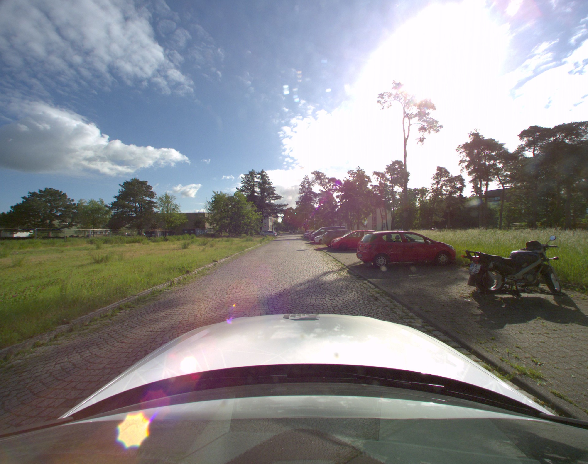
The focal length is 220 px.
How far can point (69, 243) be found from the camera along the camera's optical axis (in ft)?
74.2

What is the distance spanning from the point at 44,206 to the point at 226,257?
9500 centimetres

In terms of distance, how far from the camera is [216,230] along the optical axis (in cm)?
4945

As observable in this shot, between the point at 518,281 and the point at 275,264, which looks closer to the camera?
the point at 518,281

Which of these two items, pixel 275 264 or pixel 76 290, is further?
pixel 275 264

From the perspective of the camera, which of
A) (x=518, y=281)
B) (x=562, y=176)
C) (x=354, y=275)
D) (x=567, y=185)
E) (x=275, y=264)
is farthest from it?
(x=562, y=176)

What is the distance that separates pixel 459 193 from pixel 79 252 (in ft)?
272

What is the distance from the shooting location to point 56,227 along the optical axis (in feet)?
233

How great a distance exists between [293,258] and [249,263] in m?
2.44

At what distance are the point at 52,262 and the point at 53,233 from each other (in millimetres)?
88759

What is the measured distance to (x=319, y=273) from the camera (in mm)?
7482

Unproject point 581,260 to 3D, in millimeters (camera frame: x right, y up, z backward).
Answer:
(7292, -748, -5657)

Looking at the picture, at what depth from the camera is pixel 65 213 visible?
71309 millimetres

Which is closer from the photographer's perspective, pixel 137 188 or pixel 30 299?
pixel 30 299

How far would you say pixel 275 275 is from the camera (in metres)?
7.16

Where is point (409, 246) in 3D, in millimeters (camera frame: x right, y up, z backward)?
(4427, -610, -8727)

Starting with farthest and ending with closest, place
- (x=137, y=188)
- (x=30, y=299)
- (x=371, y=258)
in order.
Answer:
1. (x=137, y=188)
2. (x=371, y=258)
3. (x=30, y=299)

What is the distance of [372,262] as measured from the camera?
8.68 m

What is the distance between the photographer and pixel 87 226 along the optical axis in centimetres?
7042

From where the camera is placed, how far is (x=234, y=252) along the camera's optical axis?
592 inches

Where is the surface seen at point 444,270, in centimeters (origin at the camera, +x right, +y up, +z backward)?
(513, -138, -771)

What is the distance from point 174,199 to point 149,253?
223 feet

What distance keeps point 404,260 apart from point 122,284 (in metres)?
9.30
